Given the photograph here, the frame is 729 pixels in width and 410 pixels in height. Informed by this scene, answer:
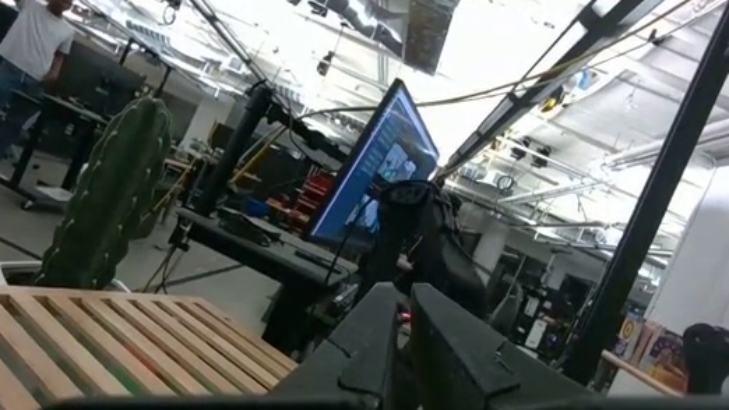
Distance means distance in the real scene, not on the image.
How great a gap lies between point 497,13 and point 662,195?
9.864 ft

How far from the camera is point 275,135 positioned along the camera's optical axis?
135.9cm

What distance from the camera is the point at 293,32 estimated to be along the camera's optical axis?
472.2 cm

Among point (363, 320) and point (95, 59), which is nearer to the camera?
point (363, 320)

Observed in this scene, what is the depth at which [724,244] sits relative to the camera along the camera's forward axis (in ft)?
10.781

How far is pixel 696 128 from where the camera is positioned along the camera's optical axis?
27.46 inches

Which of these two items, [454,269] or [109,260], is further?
[454,269]

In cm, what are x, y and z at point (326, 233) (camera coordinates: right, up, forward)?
(-9.3, -7.0, 109.5)

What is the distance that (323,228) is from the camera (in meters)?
1.071

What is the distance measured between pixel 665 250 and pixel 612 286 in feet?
12.816

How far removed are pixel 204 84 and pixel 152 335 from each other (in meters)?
5.039

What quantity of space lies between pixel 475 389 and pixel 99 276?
48.6 centimetres

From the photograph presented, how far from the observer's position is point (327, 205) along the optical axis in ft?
3.454

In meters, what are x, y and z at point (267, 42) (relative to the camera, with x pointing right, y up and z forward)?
(-1.010, 1.691, 4.770)

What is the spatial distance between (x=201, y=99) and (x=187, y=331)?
4.997 m

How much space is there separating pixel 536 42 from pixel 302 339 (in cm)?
308.8

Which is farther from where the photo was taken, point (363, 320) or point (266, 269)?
point (266, 269)

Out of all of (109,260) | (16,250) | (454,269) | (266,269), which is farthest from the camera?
(16,250)

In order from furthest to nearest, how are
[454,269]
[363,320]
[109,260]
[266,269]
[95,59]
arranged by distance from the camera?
[95,59] > [266,269] > [454,269] > [109,260] > [363,320]

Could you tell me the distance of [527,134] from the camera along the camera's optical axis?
470.2 cm

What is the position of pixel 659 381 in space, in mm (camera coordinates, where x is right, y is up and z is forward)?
(1763, -1054, 2635)

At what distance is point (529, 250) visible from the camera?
480.4 centimetres

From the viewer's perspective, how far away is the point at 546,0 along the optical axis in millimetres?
3047
